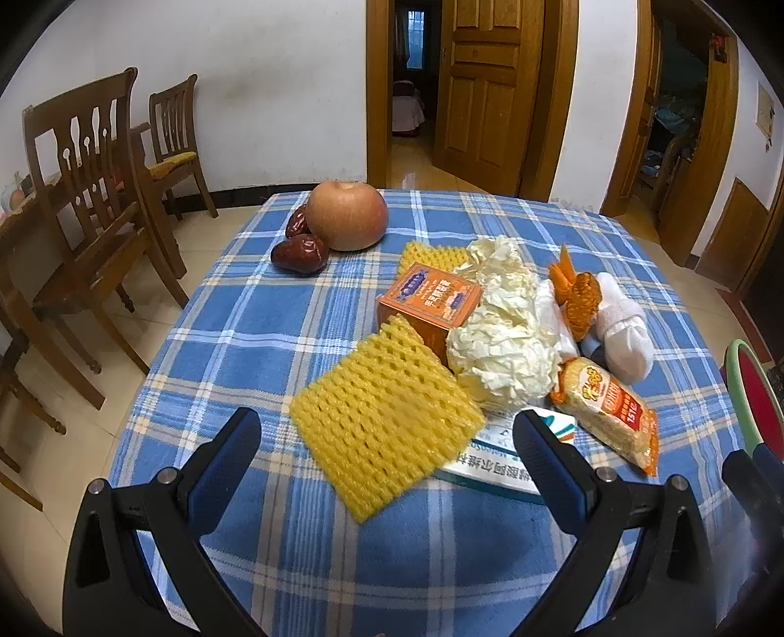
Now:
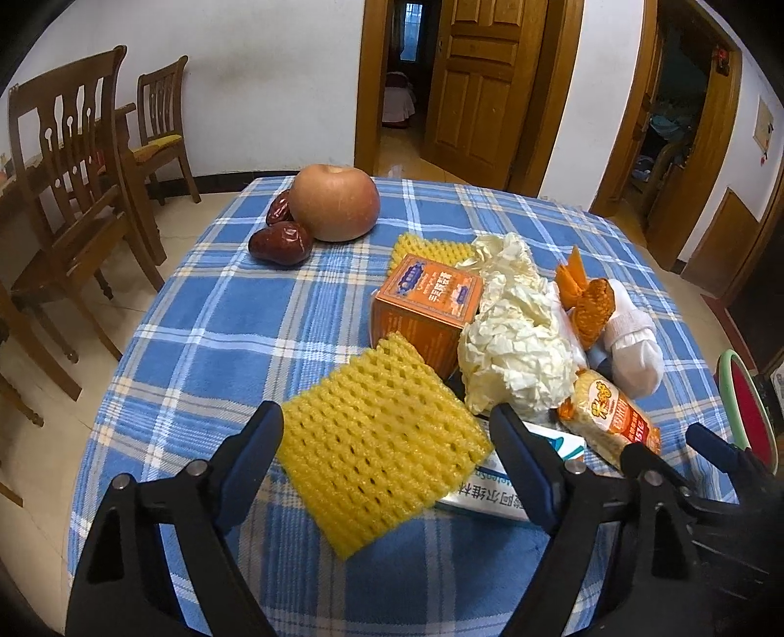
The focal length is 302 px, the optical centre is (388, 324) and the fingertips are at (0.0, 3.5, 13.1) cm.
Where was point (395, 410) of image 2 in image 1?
[397, 390]
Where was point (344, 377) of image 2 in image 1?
[353, 362]
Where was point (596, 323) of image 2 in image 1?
[583, 314]
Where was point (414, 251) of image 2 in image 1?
[420, 257]
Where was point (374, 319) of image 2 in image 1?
[379, 320]
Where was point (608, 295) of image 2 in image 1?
[593, 287]
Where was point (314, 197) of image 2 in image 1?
[327, 212]
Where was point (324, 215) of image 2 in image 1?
[338, 228]
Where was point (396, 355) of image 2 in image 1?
[397, 338]
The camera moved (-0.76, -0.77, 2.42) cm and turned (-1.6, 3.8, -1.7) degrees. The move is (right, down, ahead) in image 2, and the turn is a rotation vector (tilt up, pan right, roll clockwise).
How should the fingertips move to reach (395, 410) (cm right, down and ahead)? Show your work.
Same point in image 1: (397, 390)
Lens distortion: small
Without the rotation = (397, 390) rotated by (1.6, -3.8, 1.7) degrees = (375, 381)
Shift in y = 381 − 410 = -29 px
Pixels from centre = 381 − 324 = 57 px
Depth = (focal length × move down − pixels from centre × move ahead) ÷ shift = (302 × (-0.77) − 57 × 2.42) ÷ (-29) = (-232.54 − 137.94) ÷ (-29) = -370.48 ÷ (-29) = 12.8 cm
Right of the camera = (x − centre x) × depth ÷ focal length = (395 − 388) × 12.8 ÷ 302 = 0.3 cm
Down from the camera = (y − centre y) × depth ÷ focal length = (410 − 324) × 12.8 ÷ 302 = 3.6 cm
From the fingertips = (right, down, depth) − fingertips = (0.3, 3.6, 12.8) − (0.0, 3.5, 13.1) = (0.3, 0.1, -0.3) cm
If I closed now, would that point be between the fingertips? yes
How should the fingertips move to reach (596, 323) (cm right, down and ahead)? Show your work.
Same point in image 1: (583, 314)
Lens distortion: too large to triangulate
Depth ≈ 15.4 cm
Right of the camera ≈ 12.8 cm
Down from the camera ≈ 0.0 cm
From the fingertips = (right, down, depth) − fingertips = (12.8, 0.0, 15.4) − (0.0, 3.5, 13.1) = (12.8, -3.5, 2.3) cm
If I closed now, would that point be between the fingertips? no
